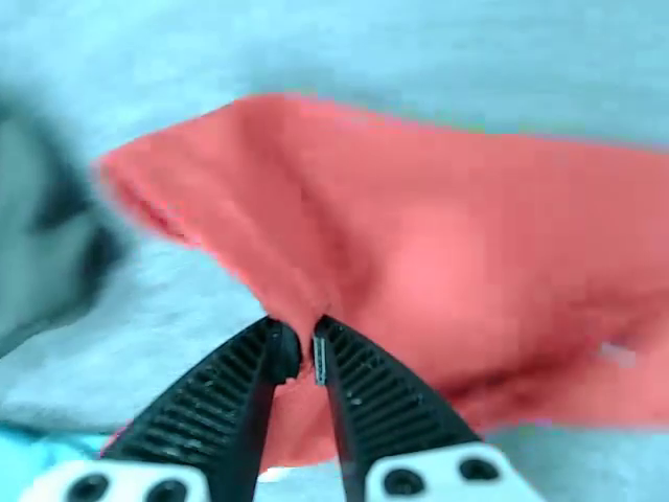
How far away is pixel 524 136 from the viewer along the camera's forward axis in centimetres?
17.9

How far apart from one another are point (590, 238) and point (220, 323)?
0.494 ft

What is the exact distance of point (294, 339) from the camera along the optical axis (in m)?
0.122

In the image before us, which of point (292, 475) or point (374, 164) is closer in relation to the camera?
point (374, 164)

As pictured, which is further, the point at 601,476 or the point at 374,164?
the point at 601,476

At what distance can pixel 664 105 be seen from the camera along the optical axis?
7.13 inches

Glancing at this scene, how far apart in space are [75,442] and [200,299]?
3.55 inches

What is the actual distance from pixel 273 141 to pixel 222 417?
10.6 centimetres

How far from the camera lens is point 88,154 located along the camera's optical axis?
7.39 inches

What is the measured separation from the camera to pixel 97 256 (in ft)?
0.637

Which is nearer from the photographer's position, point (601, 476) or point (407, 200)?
point (407, 200)

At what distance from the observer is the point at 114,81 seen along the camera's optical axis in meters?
0.180

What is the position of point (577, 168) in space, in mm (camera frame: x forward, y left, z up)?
(177, -94, 28)

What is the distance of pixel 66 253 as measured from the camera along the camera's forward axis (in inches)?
6.86

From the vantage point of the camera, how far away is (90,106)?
0.182 m

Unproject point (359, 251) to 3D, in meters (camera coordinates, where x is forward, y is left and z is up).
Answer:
(0.183, -0.014, -0.002)

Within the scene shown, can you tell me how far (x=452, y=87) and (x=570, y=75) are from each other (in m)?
0.044

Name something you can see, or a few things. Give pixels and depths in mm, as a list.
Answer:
- red shirt [440,242]: 181 mm
